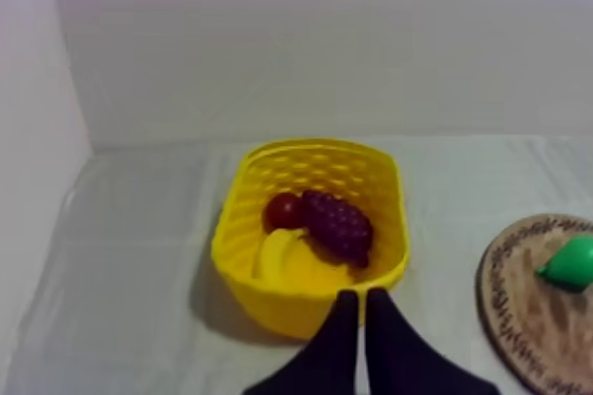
(1) Quick check: width of the small red fruit at pixel (281, 210)? No need to be exact. Write numbers in words.
Solution: Five centimetres
(2) Which has more distance from the camera: the basket at pixel (314, 306) or the pear at pixel (574, 262)?
Solution: The pear
(3) Could you tell me how far apart the small red fruit at pixel (281, 210) and the banana at pixel (271, 255) really are? No need to be exact. Write numbers in words.
Solution: Seven centimetres
